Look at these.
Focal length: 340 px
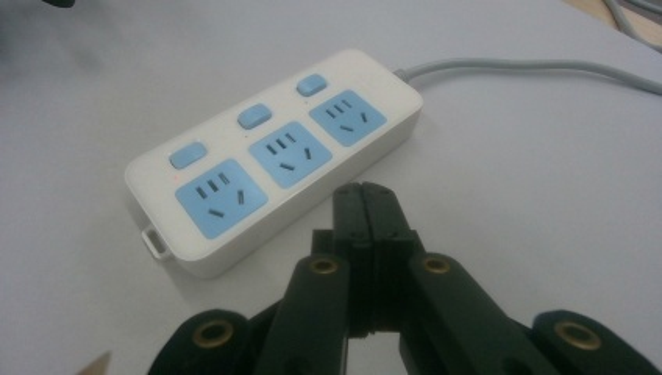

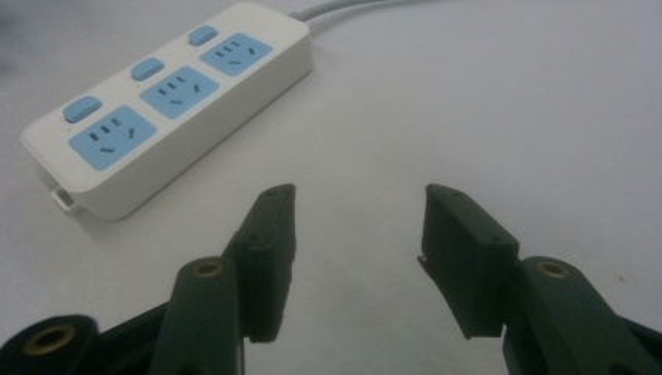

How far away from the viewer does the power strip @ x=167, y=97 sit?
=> around 18.5 cm
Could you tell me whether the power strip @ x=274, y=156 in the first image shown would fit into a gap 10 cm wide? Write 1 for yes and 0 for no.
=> 1
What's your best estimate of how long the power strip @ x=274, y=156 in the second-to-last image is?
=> around 17.4 cm
